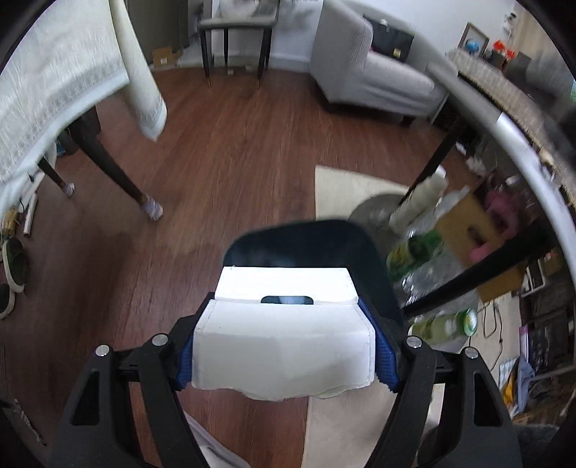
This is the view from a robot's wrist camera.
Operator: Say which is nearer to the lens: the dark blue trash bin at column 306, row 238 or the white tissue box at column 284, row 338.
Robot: the white tissue box
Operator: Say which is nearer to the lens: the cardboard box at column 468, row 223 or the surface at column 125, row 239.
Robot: the cardboard box at column 468, row 223
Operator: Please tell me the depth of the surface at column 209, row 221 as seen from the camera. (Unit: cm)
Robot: 61.8 centimetres
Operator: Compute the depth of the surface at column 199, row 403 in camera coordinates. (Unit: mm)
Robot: 387 millimetres
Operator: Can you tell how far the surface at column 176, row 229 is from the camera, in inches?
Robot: 23.3 inches
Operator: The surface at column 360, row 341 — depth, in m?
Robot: 0.081 metres
